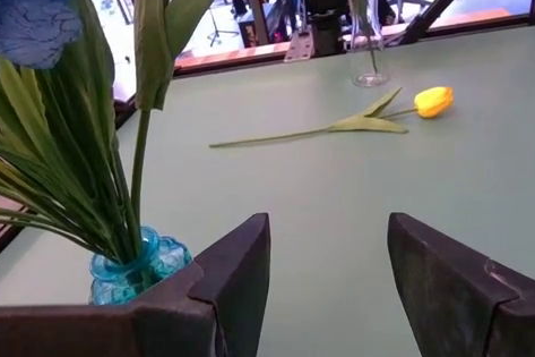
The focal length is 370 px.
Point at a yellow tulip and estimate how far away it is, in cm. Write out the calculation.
Location: (433, 100)
Opposite edges: (417, 109), (453, 92)
Size in the image = √((453 − 417)² + (109 − 92)²) = 40 px
True size ≈ 4.8 cm
Depth = focal length × true size ÷ size in the image = 370 × 4.8 ÷ 40 = 44.4 cm
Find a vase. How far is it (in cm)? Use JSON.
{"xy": [122, 281], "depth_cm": 18.5}
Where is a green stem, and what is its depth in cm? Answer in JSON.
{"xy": [318, 130], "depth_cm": 49.3}
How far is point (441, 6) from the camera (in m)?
0.60
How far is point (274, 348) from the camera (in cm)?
26.4
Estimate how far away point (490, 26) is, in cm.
65.0
